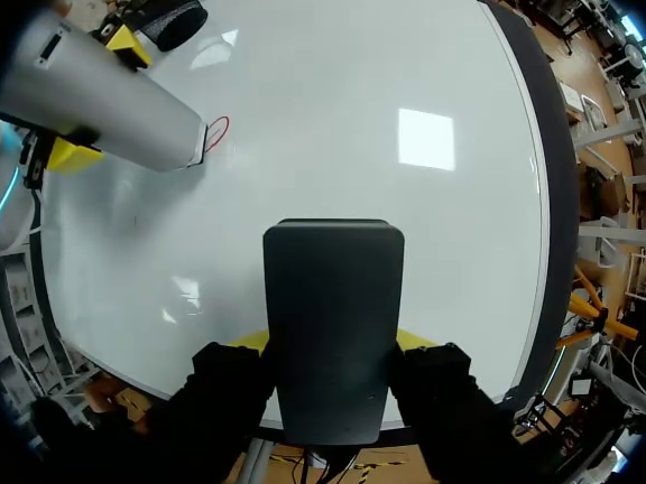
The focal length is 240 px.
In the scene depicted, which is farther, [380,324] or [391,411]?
[391,411]

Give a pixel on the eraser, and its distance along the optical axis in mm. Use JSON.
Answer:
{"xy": [333, 308], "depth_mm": 81}

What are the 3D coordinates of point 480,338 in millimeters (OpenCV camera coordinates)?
(159, 98, 186)

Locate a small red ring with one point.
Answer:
[218, 131]

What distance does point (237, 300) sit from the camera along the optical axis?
197 millimetres

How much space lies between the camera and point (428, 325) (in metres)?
0.188

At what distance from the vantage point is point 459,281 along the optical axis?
0.598ft

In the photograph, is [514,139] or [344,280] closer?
[344,280]

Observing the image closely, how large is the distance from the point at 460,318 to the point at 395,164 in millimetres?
152

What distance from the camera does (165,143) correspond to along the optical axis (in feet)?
0.399

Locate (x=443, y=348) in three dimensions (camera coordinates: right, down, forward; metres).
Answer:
(0.045, 0.040, 0.074)

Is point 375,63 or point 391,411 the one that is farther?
point 391,411

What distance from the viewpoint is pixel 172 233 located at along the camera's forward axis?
19.6 centimetres

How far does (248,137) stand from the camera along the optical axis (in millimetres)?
184

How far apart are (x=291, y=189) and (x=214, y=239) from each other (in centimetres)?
8.0

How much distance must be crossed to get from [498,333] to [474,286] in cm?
7.1

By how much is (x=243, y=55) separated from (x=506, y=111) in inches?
11.03

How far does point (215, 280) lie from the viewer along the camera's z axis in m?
0.197

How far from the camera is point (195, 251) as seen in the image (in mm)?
196
